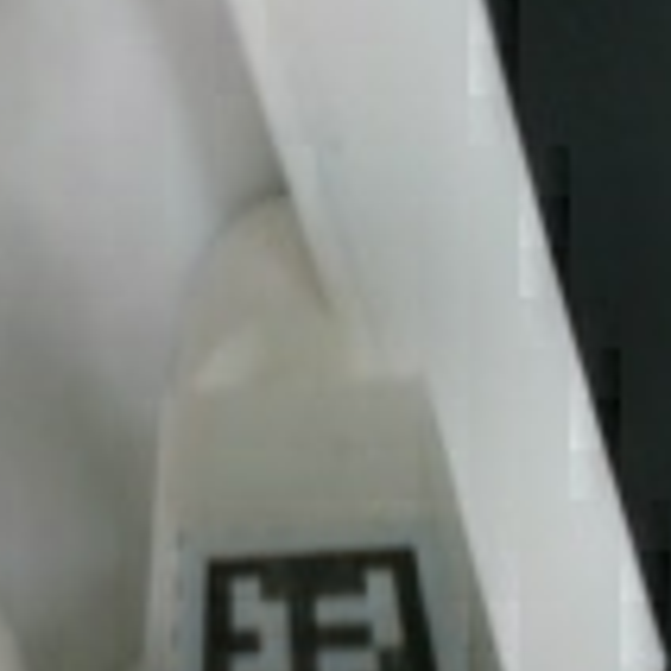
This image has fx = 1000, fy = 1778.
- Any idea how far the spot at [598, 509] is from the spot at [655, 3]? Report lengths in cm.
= 4.4
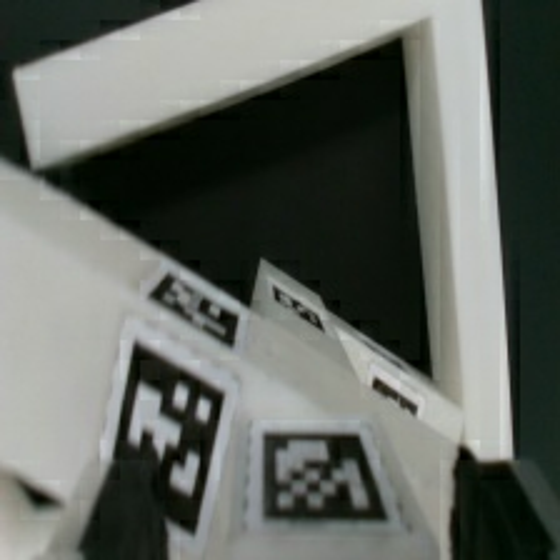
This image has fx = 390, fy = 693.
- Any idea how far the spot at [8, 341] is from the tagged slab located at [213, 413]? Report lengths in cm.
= 4.3
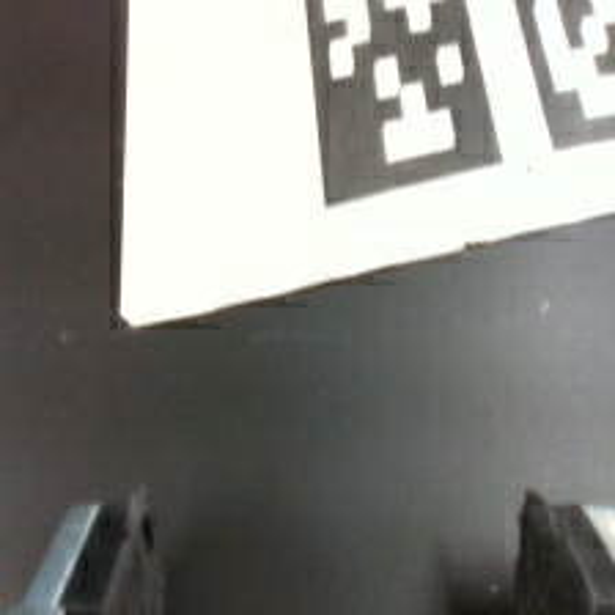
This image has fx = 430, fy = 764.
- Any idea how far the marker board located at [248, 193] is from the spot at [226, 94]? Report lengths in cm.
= 2.0
